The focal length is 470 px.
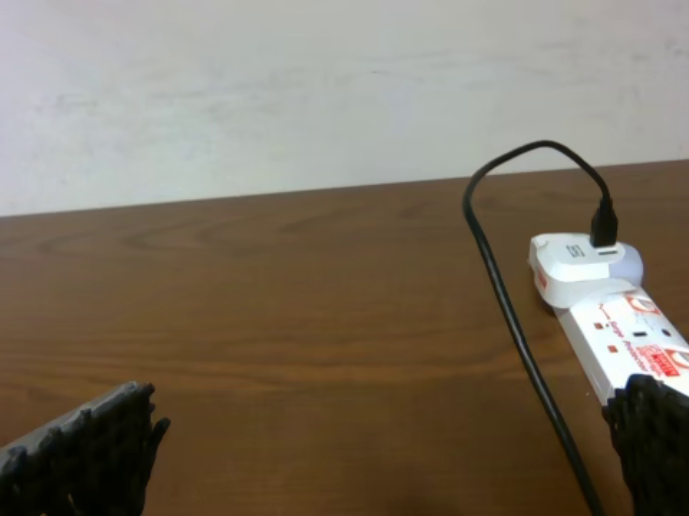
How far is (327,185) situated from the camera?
624mm

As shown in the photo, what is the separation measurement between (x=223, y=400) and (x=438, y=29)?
446mm

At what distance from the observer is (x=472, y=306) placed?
1.227 ft

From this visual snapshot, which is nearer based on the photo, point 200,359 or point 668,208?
point 200,359

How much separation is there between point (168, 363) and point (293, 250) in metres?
0.176

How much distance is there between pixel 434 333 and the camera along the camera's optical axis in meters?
0.356

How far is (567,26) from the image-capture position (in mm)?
504

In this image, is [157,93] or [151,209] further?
[151,209]

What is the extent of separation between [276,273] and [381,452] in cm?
23.1

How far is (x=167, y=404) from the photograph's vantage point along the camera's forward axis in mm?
337

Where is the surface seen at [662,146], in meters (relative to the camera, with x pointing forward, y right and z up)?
(0.565, 0.406, 0.142)

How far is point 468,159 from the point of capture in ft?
1.943

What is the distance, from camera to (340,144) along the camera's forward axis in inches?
23.36

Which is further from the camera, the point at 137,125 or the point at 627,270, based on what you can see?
the point at 137,125

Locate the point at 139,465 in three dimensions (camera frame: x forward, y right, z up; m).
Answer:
(0.088, -0.038, -0.038)

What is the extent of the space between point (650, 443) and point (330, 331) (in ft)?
1.013

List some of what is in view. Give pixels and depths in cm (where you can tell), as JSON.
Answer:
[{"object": "adapter", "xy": [582, 265], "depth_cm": 31.7}, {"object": "charger cable", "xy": [517, 331]}]

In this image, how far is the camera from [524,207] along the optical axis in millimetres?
500
